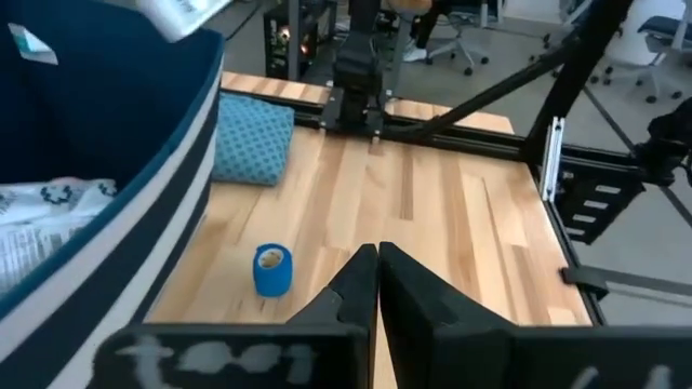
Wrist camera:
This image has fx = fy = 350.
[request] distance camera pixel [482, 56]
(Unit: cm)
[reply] Approximately 351.4 cm.
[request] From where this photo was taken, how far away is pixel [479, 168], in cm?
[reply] It's roughly 68.2 cm from the lens.
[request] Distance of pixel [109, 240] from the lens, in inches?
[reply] 7.8 in, roughly.
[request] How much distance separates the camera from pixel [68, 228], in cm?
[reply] 32.4 cm, roughly.
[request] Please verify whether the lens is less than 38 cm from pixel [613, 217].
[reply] no
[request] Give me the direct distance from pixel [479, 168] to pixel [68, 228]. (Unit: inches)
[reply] roughly 25.0 in
